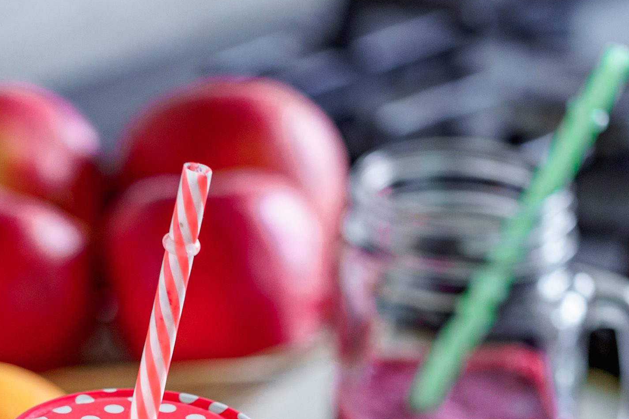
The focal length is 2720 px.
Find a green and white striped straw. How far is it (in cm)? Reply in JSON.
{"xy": [519, 231], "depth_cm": 87.5}
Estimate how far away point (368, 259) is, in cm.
91.2
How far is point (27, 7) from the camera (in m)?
1.273
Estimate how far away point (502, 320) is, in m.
0.907
